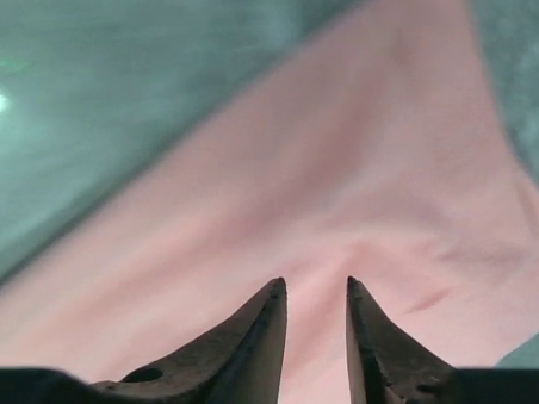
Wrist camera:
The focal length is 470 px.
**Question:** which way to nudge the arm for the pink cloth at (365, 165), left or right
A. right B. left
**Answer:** A. right

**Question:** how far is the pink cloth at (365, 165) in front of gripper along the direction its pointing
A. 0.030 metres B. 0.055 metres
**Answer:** B. 0.055 metres

